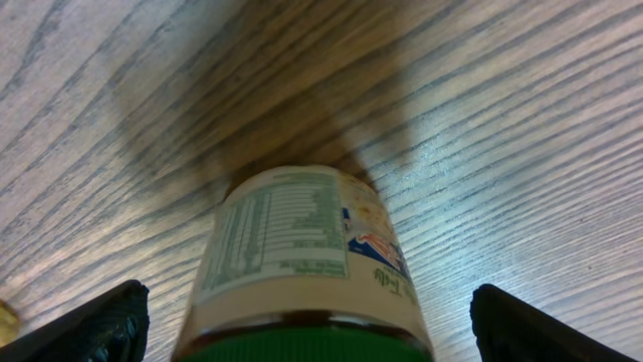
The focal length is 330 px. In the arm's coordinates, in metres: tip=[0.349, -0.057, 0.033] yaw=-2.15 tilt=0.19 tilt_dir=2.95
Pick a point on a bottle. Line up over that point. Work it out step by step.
Bottle: at (304, 297)
Going straight down, the gripper lands at: (311, 213)
Error right in the image ~ -0.004 m
Error up in the image ~ 0.024 m, after correcting for the viewing angle (in raw pixels, the point is below the landing spot)
Image right, in the arm's axes = (cos(yaw), sin(yaw)) = (cos(-2.15), sin(-2.15)) = (-0.547, -0.837)
Image up, in the arm's axes = (-sin(yaw), cos(yaw)) = (0.837, -0.547)
Move = error right * image right + error up * image up = -0.004 * (-0.547, -0.837) + 0.024 * (0.837, -0.547) = (0.022, -0.010) m
Target = tip + move = (0.349, -0.057) + (0.022, -0.010) = (0.371, -0.067) m
Distance to move = sqrt(0.022**2 + (-0.010)**2) = 0.024 m
Lined up to begin with (within 0.02 m)? 0.024 >= 0.02, so no
